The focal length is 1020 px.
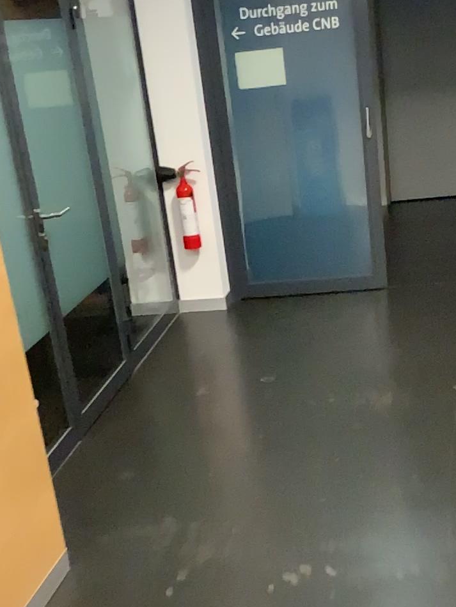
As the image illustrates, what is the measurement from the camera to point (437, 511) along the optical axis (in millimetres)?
3459

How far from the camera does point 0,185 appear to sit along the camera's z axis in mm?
4150

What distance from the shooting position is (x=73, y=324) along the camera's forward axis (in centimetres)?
470

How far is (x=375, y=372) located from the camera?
494 centimetres

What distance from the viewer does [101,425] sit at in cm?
475

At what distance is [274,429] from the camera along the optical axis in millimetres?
4404

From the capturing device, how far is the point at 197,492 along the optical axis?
3906mm

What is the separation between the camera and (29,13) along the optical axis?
448cm

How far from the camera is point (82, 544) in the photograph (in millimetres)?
3606

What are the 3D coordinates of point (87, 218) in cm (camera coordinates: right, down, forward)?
(-67, -40, 502)
